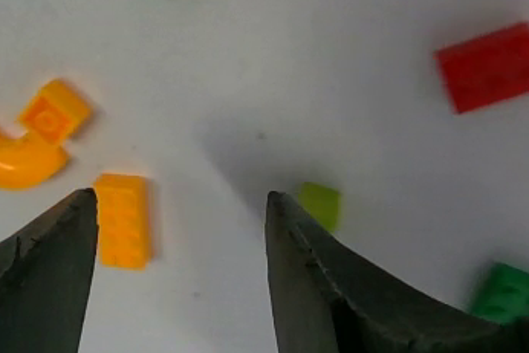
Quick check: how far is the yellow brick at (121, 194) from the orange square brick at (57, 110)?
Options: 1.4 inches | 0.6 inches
1.4 inches

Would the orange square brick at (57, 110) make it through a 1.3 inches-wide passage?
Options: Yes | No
Yes

